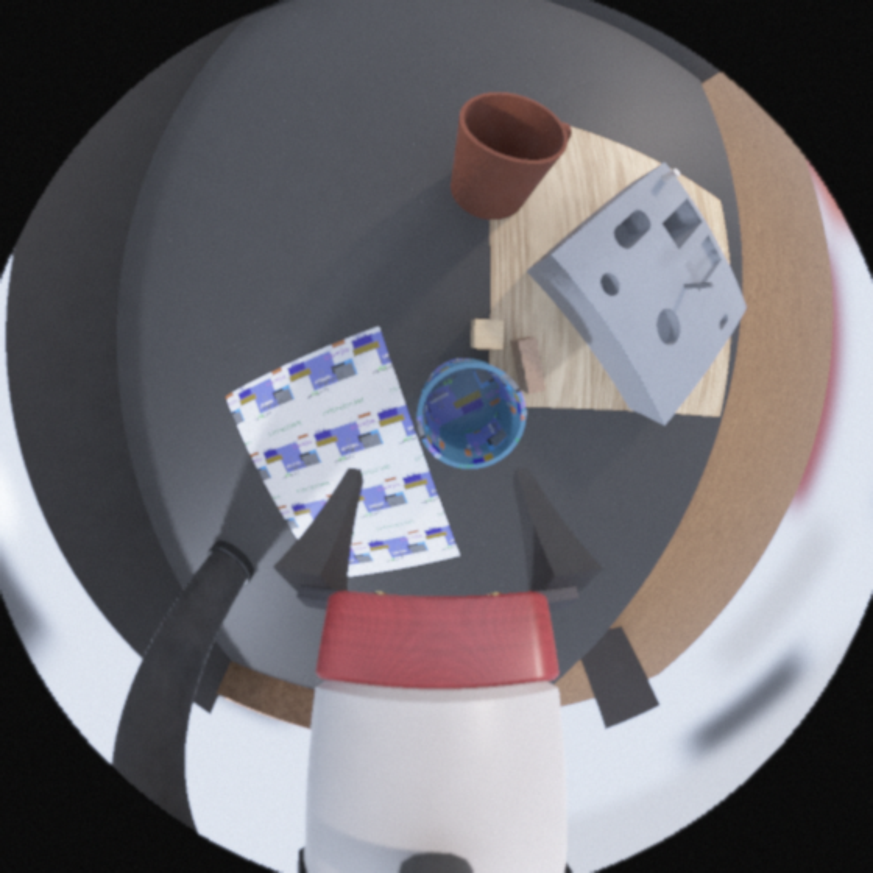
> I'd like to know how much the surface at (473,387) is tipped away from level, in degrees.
about 0 degrees
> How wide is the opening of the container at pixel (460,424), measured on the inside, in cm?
about 7.8 cm
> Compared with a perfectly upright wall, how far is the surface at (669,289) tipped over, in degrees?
about 90 degrees
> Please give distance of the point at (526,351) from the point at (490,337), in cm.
about 3.5 cm
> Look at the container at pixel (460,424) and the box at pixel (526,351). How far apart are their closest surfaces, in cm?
about 1.8 cm
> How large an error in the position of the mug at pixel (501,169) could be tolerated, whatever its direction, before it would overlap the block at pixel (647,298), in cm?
about 5.1 cm
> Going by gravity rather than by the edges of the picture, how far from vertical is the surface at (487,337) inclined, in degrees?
about 90 degrees
